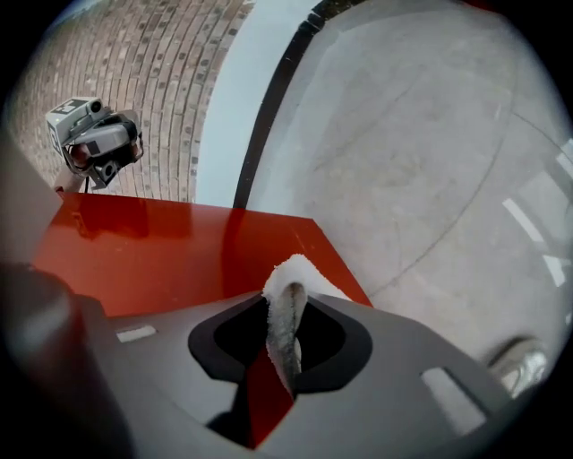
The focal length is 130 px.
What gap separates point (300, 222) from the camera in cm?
24.9

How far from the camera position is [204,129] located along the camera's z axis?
0.568 metres

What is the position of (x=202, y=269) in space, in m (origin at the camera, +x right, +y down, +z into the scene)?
(-0.081, 0.045, 0.119)

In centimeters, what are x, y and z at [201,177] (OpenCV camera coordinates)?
(-50.1, -28.9, 73.0)

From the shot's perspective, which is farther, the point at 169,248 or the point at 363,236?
the point at 363,236

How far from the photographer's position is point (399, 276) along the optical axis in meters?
0.145

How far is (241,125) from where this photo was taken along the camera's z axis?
0.594 metres

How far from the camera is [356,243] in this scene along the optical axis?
213 mm

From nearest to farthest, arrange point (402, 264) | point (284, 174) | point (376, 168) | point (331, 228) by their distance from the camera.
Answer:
1. point (402, 264)
2. point (376, 168)
3. point (331, 228)
4. point (284, 174)

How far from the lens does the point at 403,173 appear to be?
147 millimetres

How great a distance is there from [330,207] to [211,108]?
754 millimetres

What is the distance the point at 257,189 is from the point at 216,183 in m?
0.283

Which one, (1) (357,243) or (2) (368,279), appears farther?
(1) (357,243)

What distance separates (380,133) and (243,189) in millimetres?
791

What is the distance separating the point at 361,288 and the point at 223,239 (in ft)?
0.691

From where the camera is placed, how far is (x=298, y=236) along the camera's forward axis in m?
0.217

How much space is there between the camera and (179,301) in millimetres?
88
